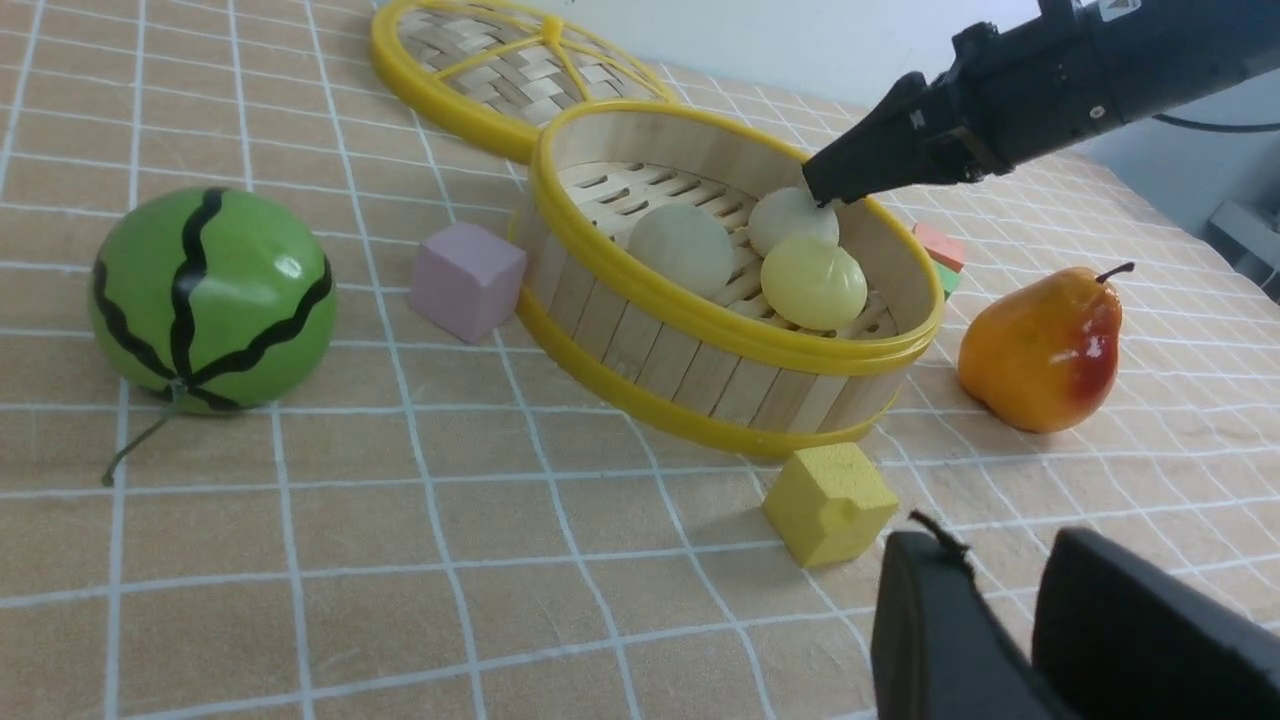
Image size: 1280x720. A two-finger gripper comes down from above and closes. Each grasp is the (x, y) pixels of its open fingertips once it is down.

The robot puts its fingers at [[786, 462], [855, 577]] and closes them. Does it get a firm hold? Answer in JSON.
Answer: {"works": true}

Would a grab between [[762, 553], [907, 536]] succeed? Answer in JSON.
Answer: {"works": true}

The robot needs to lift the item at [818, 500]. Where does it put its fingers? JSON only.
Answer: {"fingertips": [[760, 545], [896, 524]]}

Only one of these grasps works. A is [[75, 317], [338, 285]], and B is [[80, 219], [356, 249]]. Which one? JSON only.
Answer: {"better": "A", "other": "slips"}

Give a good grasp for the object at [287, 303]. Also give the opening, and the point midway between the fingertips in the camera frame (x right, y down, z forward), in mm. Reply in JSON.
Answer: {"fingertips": [[59, 284], [362, 318]], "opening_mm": 90, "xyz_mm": [-140, -22, 299]}

